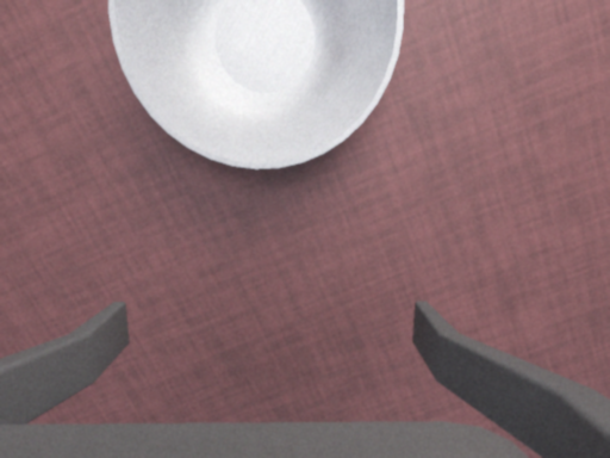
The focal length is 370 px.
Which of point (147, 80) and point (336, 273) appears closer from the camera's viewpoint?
point (147, 80)

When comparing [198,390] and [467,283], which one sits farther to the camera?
[198,390]

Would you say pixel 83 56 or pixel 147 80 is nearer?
pixel 147 80

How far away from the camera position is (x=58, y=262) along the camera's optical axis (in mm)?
298

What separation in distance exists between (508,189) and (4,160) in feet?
1.249

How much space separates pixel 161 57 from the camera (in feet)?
0.783

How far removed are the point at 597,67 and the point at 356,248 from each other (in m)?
0.214

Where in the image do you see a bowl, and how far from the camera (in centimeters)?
(257, 72), 26.0 centimeters

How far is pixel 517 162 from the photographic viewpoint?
282mm

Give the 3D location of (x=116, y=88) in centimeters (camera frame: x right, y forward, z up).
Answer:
(-13.5, 26.6, 10.0)

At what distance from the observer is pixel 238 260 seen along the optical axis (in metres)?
0.299

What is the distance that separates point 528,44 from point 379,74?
0.123m

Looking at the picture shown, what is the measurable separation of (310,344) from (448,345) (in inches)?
8.55

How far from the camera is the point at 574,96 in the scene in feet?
0.886

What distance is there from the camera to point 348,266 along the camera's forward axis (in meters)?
0.301

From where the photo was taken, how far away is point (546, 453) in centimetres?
9.0

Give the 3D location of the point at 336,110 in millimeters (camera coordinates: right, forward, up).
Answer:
(21, 246, 78)

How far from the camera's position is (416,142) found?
0.277 metres
